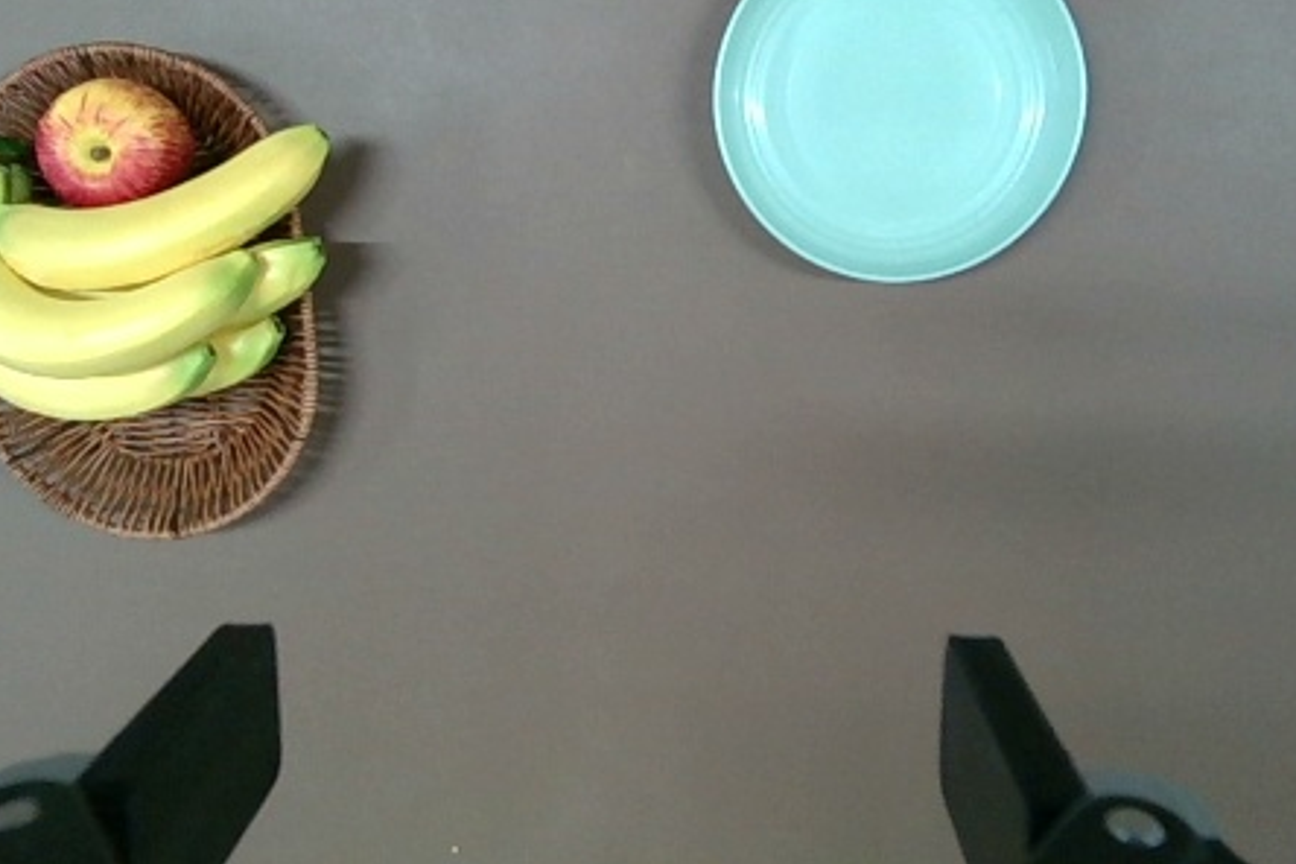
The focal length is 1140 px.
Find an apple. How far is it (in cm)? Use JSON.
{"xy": [112, 141], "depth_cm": 58.1}
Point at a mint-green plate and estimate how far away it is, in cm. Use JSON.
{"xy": [897, 77], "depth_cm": 62.4}
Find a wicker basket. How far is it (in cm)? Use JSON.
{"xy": [179, 471], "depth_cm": 66.2}
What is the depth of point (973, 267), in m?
0.639
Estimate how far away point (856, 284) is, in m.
0.643
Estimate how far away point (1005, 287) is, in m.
0.639
